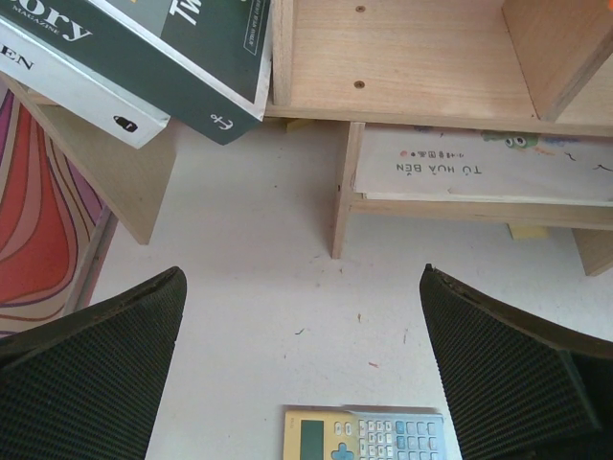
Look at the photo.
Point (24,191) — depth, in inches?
Somewhere near 16.5 inches.
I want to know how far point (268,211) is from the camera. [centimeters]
Its depth is about 51.6 centimeters.
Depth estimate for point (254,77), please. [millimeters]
Approximately 228 millimeters.
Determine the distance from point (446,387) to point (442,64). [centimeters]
Roughly 25.0 centimeters.
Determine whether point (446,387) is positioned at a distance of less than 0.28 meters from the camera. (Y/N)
Y.
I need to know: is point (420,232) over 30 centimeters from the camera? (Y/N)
Y.
